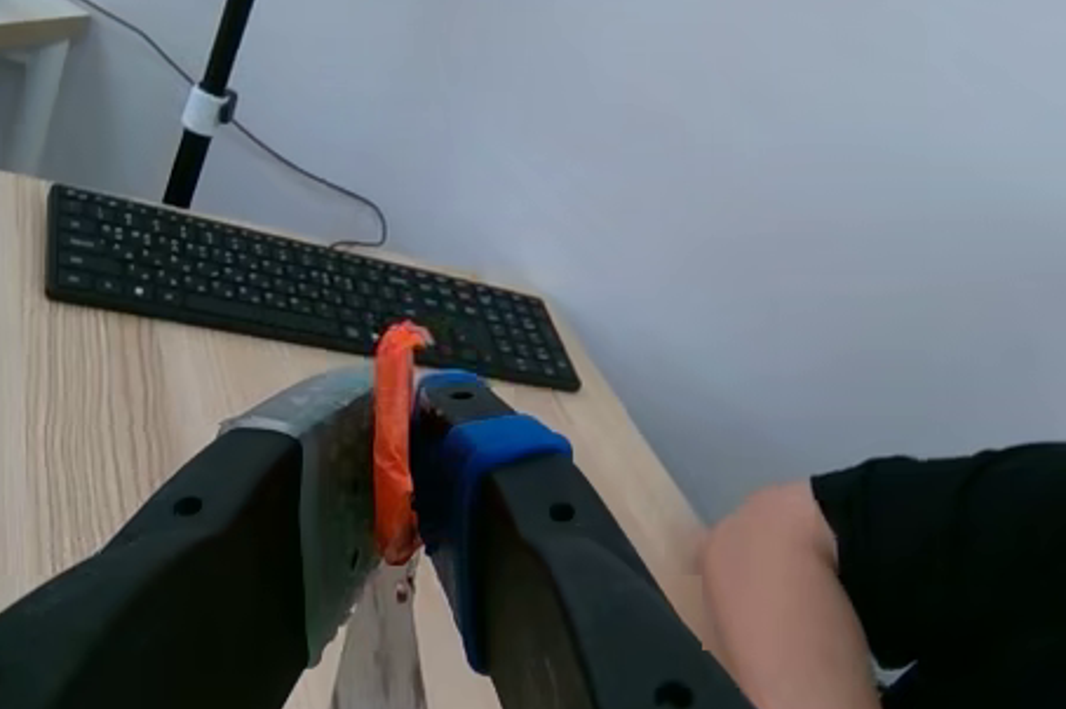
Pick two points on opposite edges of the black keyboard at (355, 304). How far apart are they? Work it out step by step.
Physical span ≈ 40.9 cm
Edge pixels: (47, 240), (562, 348)
Apparent span = √((562 - 47)² + (348 - 240)²) = 526 px
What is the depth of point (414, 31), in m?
0.830
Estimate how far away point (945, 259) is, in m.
0.754
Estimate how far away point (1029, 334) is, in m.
0.752
